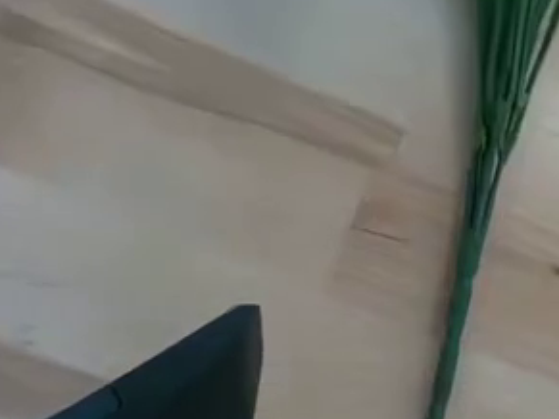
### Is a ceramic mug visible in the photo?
No, there is no ceramic mug visible in the photo.

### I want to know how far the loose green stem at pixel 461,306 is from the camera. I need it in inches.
7.1

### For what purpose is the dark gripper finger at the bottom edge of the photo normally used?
It is normally used for grasping and holding objects.

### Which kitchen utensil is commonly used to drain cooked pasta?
A colander

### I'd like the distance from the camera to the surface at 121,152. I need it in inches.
7.4

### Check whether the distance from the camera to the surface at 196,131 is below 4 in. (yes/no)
no

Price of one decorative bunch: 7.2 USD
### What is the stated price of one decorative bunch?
7.2 USD

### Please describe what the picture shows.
The picture shows a bundle of thin green stems on the right over a pale wooden surface, with a dark gripper finger at the bottom edge.

